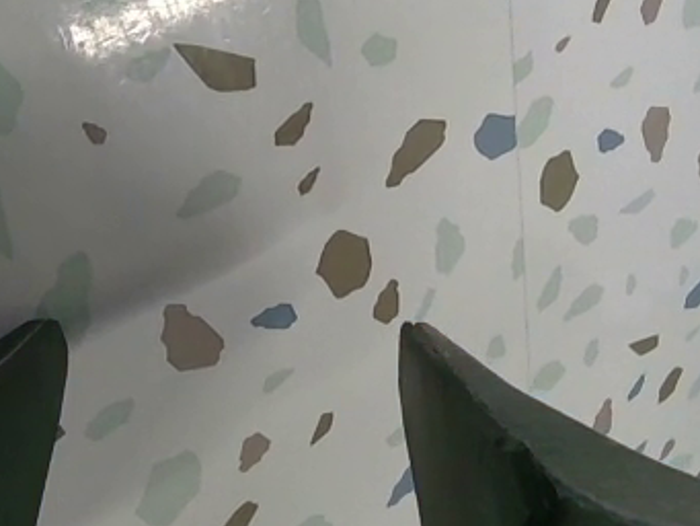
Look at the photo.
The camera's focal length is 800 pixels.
Of the surface at x=81, y=414 and the surface at x=413, y=403, nearest the camera position is the surface at x=413, y=403.
The nearer to the camera, of the surface at x=579, y=179 and the surface at x=183, y=335, is the surface at x=183, y=335.
The surface at x=85, y=399 is farther from the camera than the surface at x=204, y=7 by 2.3 cm.
Seen from the camera, the surface at x=514, y=451 lies at a depth of 8.9 cm.
In the real scene, the surface at x=514, y=451 and the surface at x=413, y=403 are separated by 4.8 cm, point to point.
